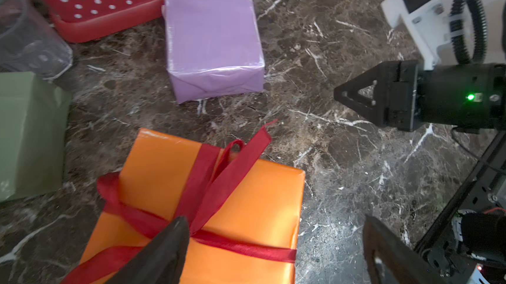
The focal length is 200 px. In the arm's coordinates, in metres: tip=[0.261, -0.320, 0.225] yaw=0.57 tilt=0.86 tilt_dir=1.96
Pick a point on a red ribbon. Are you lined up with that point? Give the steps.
Red ribbon: at (227, 172)
Spot straight below the gripper: (253, 213)
Error right in the image ~ -0.027 m
Error up in the image ~ 0.034 m
Image right, in the arm's axes = (cos(yaw), sin(yaw)) = (cos(0.57), sin(0.57)) = (0.842, 0.540)
Image up, in the arm's axes = (-sin(yaw), cos(yaw)) = (-0.540, 0.842)
Move = error right * image right + error up * image up = -0.027 * (0.842, 0.540) + 0.034 * (-0.540, 0.842) = (-0.041, 0.014) m
New position = tip + move = (0.261, -0.320) + (-0.041, 0.014) = (0.220, -0.306) m
Length of the move = sqrt((-0.041)**2 + 0.014**2) = 0.043 m
Lined up (within 0.02 m)? 0.043 >= 0.02, so no
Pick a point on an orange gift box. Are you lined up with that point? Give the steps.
Orange gift box: at (245, 199)
Spot straight below the gripper: (253, 213)
Error right in the image ~ -0.008 m
Error up in the image ~ 0.012 m
Image right, in the arm's axes = (cos(yaw), sin(yaw)) = (cos(0.57), sin(0.57)) = (0.842, 0.540)
Image up, in the arm's axes = (-sin(yaw), cos(yaw)) = (-0.540, 0.842)
Move = error right * image right + error up * image up = -0.008 * (0.842, 0.540) + 0.012 * (-0.540, 0.842) = (-0.013, 0.006) m
New position = tip + move = (0.261, -0.320) + (-0.013, 0.006) = (0.248, -0.314) m
Length of the move = sqrt((-0.013)**2 + 0.006**2) = 0.014 m
Lined up (within 0.02 m)? 0.014 < 0.02, so yes
